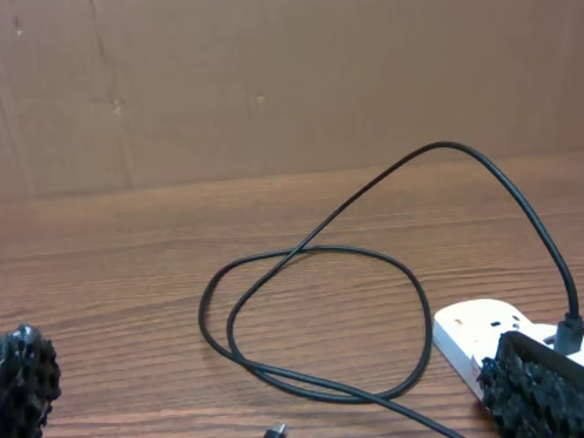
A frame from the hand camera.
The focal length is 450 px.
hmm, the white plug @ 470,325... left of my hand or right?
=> Right, as far as I can tell.
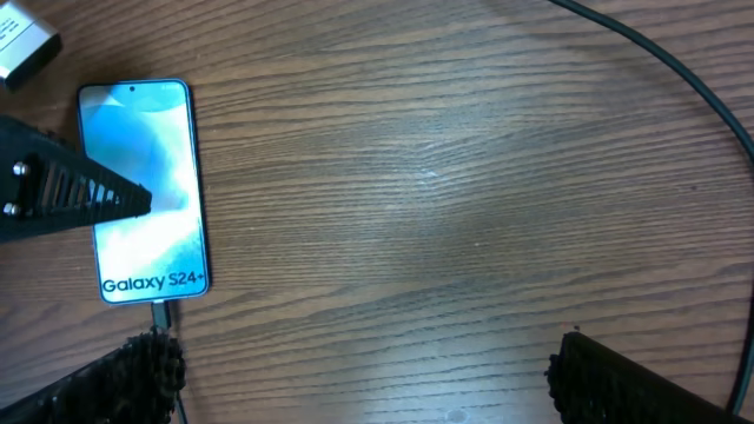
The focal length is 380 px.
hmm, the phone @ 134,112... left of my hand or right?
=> Left, as far as I can tell.
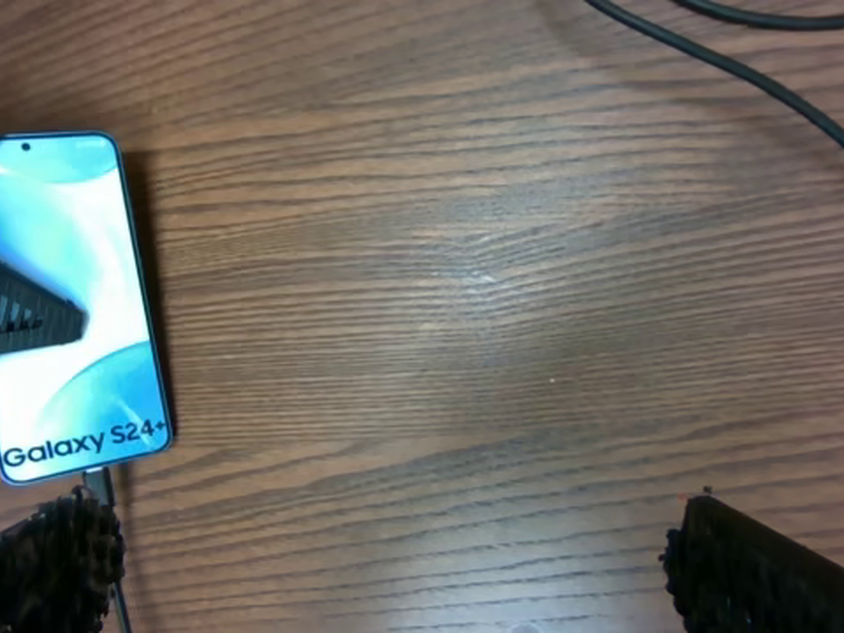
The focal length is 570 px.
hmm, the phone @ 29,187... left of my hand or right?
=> Left, as far as I can tell.
